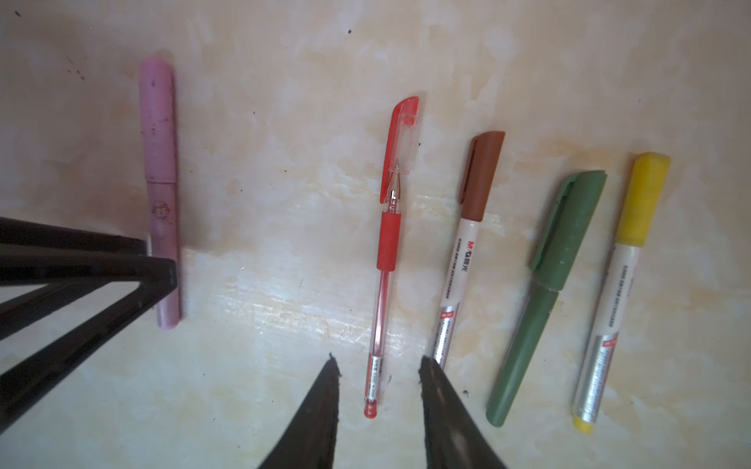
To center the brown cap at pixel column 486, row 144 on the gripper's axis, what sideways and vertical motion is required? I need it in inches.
It's 2.1 in right and 2.5 in up in the gripper's frame.
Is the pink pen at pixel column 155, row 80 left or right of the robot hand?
left
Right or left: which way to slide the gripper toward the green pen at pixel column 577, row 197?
It's right for the green pen at pixel column 577, row 197.
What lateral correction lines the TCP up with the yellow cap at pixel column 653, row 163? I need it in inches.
Probably 5.1 in right.
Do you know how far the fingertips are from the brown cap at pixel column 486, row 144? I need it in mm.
The brown cap at pixel column 486, row 144 is 106 mm away.
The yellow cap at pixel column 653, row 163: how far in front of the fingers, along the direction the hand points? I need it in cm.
Approximately 5.9 cm.
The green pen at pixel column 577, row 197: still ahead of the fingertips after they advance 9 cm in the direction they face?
no
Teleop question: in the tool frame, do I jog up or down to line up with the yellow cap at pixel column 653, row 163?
It's up in the gripper's frame.
